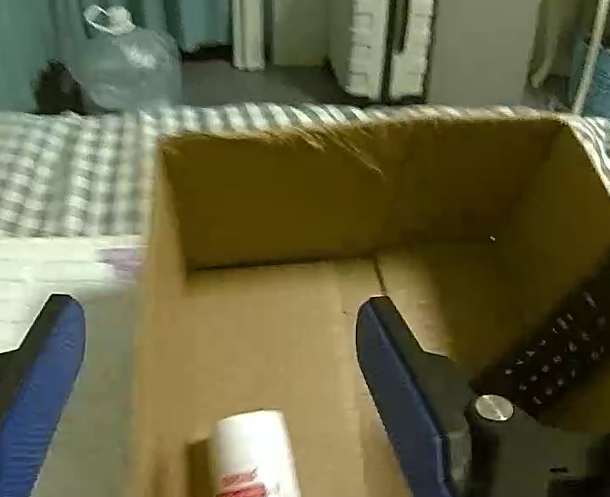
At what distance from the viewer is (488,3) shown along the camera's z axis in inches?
60.28

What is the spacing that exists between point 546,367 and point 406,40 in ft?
5.09

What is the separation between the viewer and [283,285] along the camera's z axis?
29.9cm

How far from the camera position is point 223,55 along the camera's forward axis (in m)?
2.06

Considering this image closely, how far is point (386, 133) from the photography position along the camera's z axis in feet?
0.77

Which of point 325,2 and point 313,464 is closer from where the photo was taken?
point 313,464

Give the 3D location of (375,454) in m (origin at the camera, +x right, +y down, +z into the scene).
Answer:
(0.038, 0.105, 0.251)

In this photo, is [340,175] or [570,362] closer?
[570,362]

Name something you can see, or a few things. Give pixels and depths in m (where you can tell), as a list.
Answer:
- water jug [127, 66]
- open cardboard box [170, 202]
- black remote control [586, 322]: 0.197 m

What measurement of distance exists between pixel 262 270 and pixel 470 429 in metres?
0.23

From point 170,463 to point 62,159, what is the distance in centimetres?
26.6

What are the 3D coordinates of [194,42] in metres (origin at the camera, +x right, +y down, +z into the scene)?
(-0.442, -0.840, 1.986)

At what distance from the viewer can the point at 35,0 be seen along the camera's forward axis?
5.348 feet

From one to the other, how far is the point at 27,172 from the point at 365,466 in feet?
1.00

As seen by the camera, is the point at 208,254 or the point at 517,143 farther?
the point at 208,254

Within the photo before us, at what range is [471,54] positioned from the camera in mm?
1647

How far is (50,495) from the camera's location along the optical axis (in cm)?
21.8

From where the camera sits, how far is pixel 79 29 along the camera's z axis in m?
1.86
